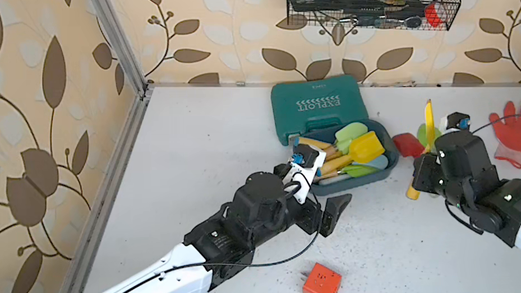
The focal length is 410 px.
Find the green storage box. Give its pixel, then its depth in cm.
(309, 108), 110.8 cm
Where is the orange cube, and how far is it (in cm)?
(322, 286), 80.8 cm
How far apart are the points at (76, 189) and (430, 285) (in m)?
0.83
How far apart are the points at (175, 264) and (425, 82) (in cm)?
94.7
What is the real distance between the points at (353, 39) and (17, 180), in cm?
82.9
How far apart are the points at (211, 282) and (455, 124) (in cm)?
46.1
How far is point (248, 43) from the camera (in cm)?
114.6
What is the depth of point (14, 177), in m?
0.76
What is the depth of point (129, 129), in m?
1.19
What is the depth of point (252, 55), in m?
1.18
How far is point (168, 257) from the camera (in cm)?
53.4
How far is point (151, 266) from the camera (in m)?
0.52
